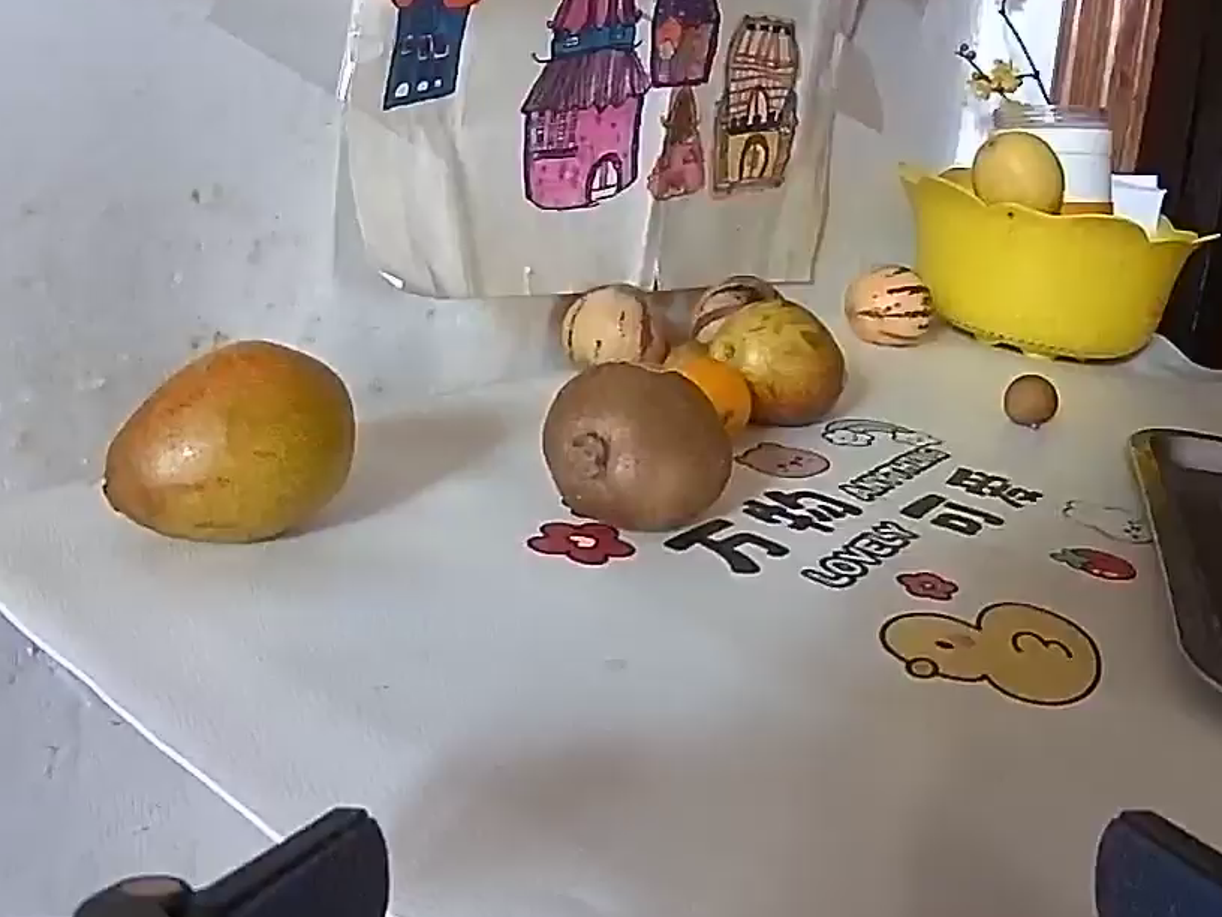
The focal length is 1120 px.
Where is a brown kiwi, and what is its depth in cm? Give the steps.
Location: (635, 445)
Endpoints: (637, 364), (659, 530)
Span in the image = √((659 − 637)² + (530 − 364)²) = 167 px
Physical span ≈ 4.9 cm
Distance from the camera = focal length × physical span / span in the image = 1120 × 4.9 / 167 = 32.9 cm
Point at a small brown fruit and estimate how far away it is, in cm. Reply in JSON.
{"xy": [1028, 400], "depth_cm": 52.9}
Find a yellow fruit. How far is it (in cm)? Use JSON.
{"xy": [1017, 173], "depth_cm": 60.6}
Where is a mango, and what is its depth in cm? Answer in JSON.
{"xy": [231, 442], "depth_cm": 26.1}
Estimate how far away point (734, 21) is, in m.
0.52
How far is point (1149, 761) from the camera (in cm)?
25.6
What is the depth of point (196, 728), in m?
0.21
